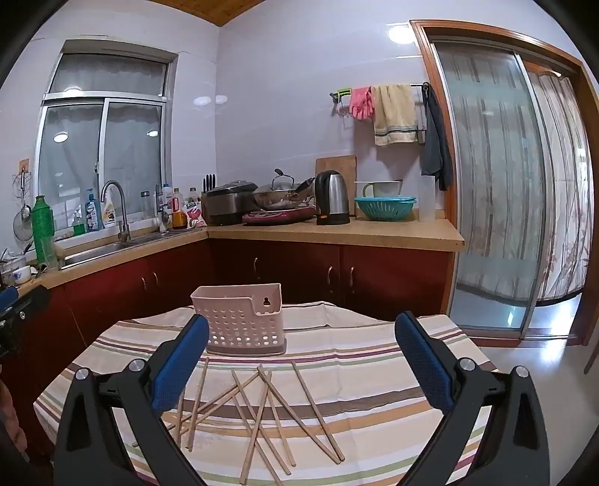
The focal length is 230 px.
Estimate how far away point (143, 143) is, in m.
1.313
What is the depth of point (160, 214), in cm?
128.2
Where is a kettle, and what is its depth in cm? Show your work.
Location: (329, 184)
Edge pixels: (315, 199), (347, 196)
Apparent size = sqrt((347 - 315)^2 + (199 - 196)^2) = 32 px
Physical size ≈ 13.9 cm
Distance from the camera = focal length * physical size / apparent size = 230 * 13.9 / 32 = 99.9 cm
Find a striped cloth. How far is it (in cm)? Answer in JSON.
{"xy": [358, 377], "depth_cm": 37.2}
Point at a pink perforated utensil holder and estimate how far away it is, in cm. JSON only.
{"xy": [244, 317], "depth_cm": 42.8}
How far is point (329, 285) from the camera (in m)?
0.835
